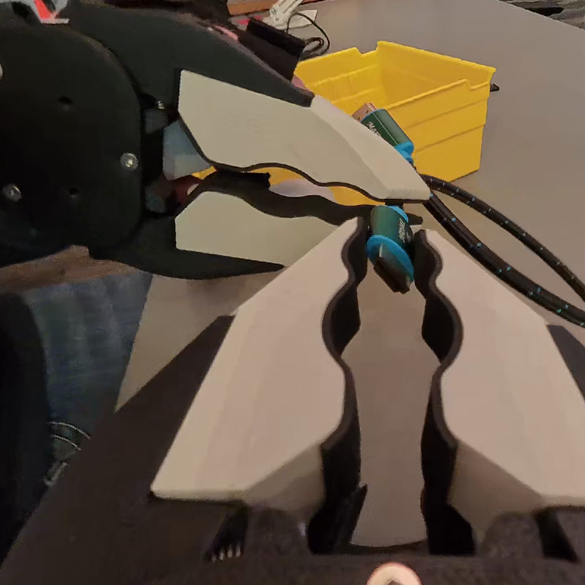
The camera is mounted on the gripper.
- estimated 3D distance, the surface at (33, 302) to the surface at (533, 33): 36.7 inches.
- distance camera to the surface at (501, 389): 2.9 inches.
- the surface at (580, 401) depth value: 2.7 inches.
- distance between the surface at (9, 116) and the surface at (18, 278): 76.8 inches.
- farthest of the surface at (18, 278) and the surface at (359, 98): The surface at (18, 278).
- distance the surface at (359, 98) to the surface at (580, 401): 22.4 inches.
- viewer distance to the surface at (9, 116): 6.6 inches.
